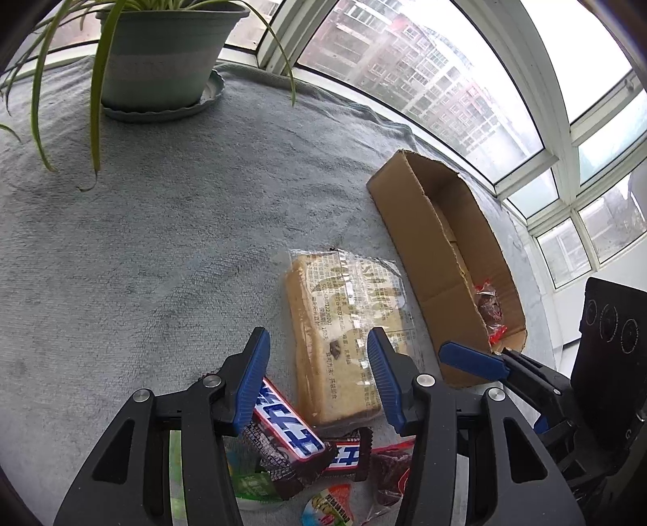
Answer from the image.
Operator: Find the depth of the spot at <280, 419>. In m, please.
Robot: Estimated at 0.104 m.
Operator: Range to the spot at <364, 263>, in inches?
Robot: 6.7 in or so.
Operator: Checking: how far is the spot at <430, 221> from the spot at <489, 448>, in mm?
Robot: Estimated: 196 mm.
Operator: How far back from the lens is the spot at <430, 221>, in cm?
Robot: The camera is 20.8 cm from the spot at <430, 221>.
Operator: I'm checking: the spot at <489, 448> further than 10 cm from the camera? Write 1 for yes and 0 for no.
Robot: 0
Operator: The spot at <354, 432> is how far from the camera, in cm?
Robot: It's roughly 13.9 cm from the lens.
